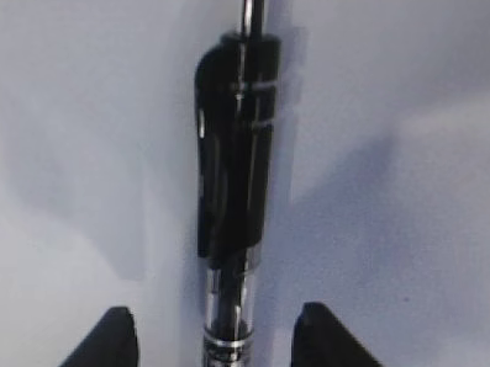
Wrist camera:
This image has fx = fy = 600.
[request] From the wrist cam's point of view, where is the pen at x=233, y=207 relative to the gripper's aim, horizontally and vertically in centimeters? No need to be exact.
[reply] right: 0, then up: 2
